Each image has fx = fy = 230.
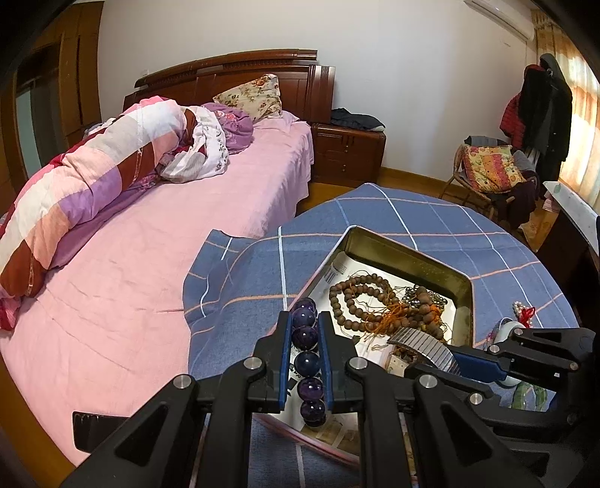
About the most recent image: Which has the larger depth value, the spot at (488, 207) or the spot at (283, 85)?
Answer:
The spot at (283, 85).
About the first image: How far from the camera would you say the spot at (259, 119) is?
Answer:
129.7 cm.
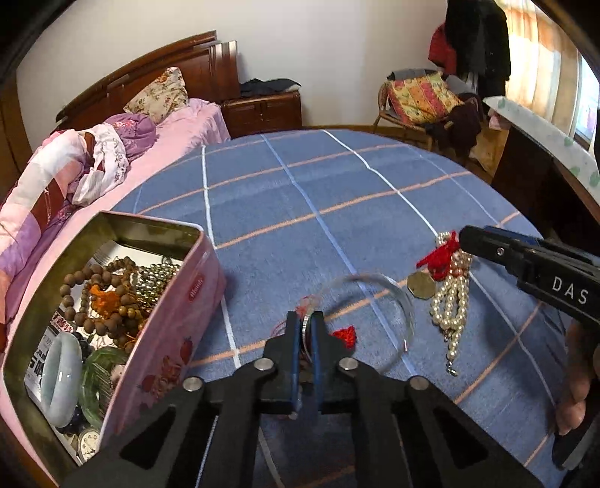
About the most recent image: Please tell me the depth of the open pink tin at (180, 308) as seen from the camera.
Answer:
10.7 cm.
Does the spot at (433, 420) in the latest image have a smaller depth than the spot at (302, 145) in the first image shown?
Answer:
Yep.
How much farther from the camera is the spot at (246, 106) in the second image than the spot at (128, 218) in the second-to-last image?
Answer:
70.8 cm.
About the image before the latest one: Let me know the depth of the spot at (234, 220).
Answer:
56.6 cm.
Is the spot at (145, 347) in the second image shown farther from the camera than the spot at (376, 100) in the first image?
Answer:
Nope.
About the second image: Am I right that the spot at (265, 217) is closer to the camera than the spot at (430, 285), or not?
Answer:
Nope.
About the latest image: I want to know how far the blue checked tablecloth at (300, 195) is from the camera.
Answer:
21.4 cm.
